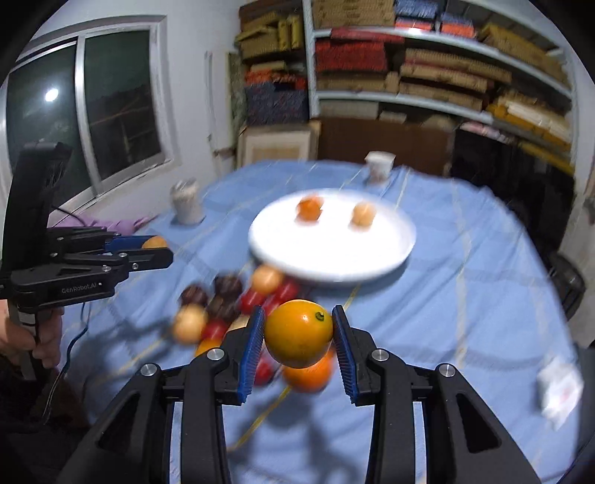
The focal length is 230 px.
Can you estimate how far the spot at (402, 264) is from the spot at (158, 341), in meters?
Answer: Roughly 0.353m in a straight line.
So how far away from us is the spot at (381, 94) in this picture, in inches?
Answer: About 42.0in.
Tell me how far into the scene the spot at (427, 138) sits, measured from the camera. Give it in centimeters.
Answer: Roughly 107.7cm from the viewpoint.
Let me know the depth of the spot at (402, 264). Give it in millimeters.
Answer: Close to 321mm.
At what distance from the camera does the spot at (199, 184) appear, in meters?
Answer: Approximately 1.503m.
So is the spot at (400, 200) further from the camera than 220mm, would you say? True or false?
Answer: True.
